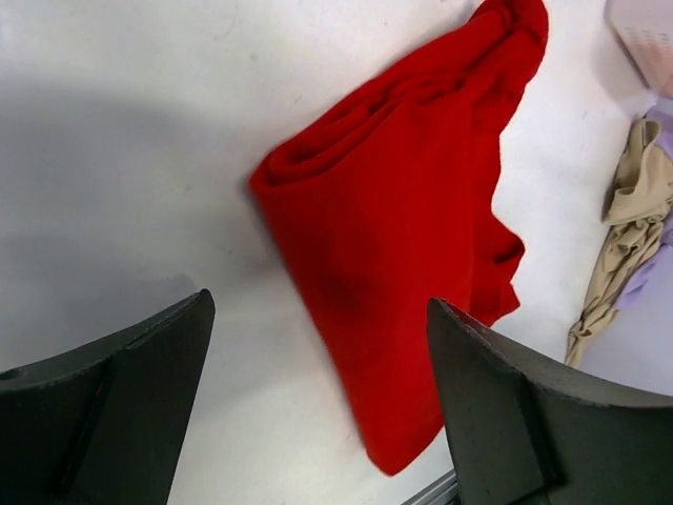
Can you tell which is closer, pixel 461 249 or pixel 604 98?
pixel 461 249

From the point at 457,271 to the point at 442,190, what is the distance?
0.055m

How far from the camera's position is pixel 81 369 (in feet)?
0.258

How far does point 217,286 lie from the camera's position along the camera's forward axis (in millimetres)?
175

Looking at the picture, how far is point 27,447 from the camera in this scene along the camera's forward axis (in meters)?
0.061

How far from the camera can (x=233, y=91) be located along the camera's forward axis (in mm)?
154

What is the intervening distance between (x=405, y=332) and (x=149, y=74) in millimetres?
162

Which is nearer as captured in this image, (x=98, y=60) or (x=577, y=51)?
(x=98, y=60)

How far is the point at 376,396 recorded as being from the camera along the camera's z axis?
232 mm

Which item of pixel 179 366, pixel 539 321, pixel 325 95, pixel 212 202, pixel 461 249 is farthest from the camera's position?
pixel 539 321

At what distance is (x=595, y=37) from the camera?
1.229 feet

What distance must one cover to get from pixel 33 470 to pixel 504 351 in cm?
9.2

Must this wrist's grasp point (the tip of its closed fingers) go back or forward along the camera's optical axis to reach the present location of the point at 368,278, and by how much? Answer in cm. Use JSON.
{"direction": "forward", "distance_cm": 3.9}

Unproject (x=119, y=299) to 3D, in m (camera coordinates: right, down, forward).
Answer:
(-0.078, 0.016, 0.148)

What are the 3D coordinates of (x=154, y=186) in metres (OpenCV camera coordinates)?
(-0.064, -0.024, 0.145)

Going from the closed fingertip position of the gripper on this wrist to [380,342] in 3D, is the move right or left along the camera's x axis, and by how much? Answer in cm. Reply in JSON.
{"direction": "right", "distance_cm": 2.9}

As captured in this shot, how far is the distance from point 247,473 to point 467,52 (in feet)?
0.829

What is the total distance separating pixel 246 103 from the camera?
159 millimetres

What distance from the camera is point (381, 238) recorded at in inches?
7.16

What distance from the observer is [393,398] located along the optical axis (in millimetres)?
236

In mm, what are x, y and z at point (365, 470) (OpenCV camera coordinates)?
(23, 166, 315)

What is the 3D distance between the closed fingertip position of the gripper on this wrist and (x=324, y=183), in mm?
46

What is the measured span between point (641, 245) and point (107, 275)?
703mm

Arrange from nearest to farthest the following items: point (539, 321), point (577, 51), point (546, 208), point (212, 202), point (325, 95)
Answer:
point (212, 202) < point (325, 95) < point (577, 51) < point (546, 208) < point (539, 321)

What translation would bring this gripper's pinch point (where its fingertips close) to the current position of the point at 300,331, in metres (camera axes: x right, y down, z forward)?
(-0.012, 0.023, 0.069)

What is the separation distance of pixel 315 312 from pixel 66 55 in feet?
0.456

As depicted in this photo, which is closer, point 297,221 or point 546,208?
point 297,221
